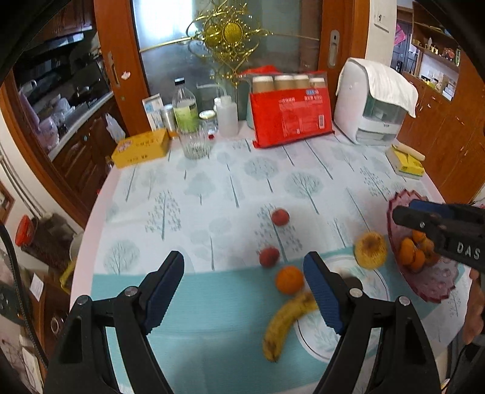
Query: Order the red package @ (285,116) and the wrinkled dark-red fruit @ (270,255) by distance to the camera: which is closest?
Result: Should be the wrinkled dark-red fruit.
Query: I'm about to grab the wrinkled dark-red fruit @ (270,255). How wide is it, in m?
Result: It measures about 0.033 metres.
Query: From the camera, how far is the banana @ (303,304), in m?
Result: Estimated at 0.229 metres.
